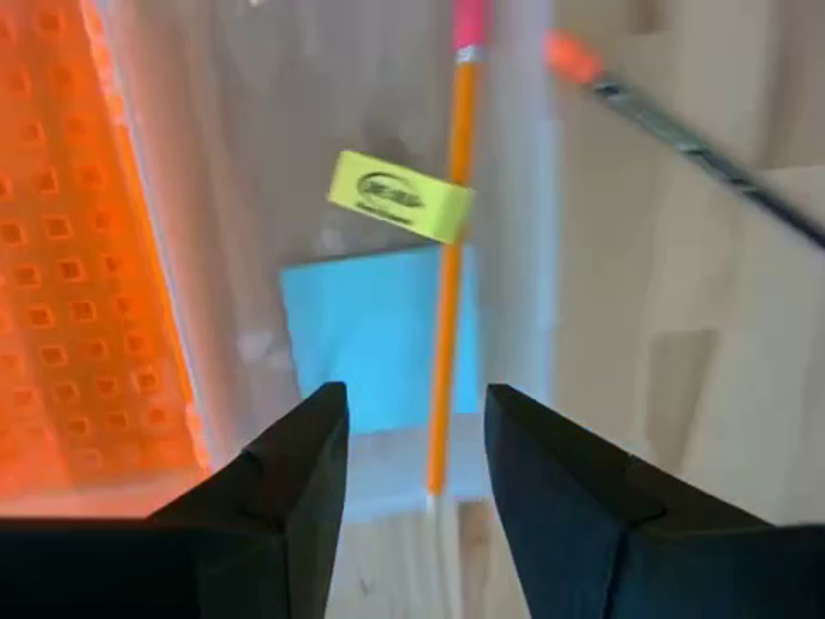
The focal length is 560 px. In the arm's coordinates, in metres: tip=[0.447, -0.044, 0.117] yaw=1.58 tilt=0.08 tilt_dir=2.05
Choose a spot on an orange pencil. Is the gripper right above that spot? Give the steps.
Orange pencil: pixel (449, 293)
Spot straight below the gripper: (382, 273)
Gap right in the image ~ 0.026 m
Gap up in the image ~ -0.007 m
Image right, in the arm's axes = (cos(yaw), sin(yaw)) = (cos(1.58), sin(1.58)) = (-0.009, 1.000)
Image up, in the arm's axes = (-sin(yaw), cos(yaw)) = (-1.000, -0.009)
Move = gap right * image right + gap up * image up = 0.026 * (-0.009, 1.000) + (-0.007) * (-1.000, -0.009) = (0.007, 0.026) m
New position = tip + move = (0.447, -0.044) + (0.007, 0.026) = (0.454, -0.018) m
Distance to move = sqrt(0.007**2 + 0.026**2) = 0.027 m
Lined up (within 0.02 m)? 0.027 >= 0.02, so no
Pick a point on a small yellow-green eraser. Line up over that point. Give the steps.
Small yellow-green eraser: pixel (401, 195)
Spot straight below the gripper: (382, 273)
Gap right in the image ~ 0.005 m
Gap up in the image ~ 0.031 m
Image right, in the arm's axes = (cos(yaw), sin(yaw)) = (cos(1.58), sin(1.58)) = (-0.009, 1.000)
Image up, in the arm's axes = (-sin(yaw), cos(yaw)) = (-1.000, -0.009)
Move = gap right * image right + gap up * image up = 0.005 * (-0.009, 1.000) + 0.031 * (-1.000, -0.009) = (-0.031, 0.005) m
New position = tip + move = (0.447, -0.044) + (-0.031, 0.005) = (0.416, -0.039) m
Distance to move = sqrt((-0.031)**2 + 0.005**2) = 0.031 m
Lined up before the move (within 0.02 m)? 0.031 >= 0.02, so no
